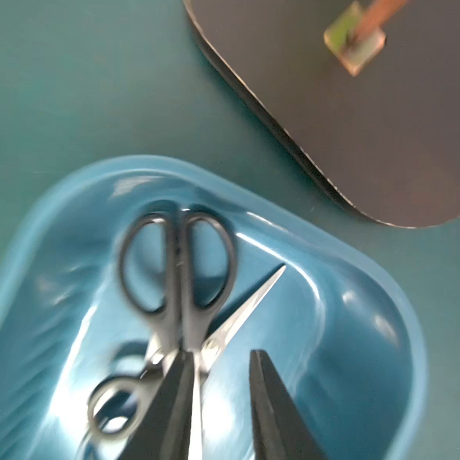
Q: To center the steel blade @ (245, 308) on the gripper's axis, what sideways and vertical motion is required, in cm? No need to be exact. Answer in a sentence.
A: It's 2 centimetres to the right and 3 centimetres down in the gripper's frame.
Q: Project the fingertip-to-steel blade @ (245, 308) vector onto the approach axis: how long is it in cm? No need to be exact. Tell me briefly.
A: Estimated 6 centimetres.
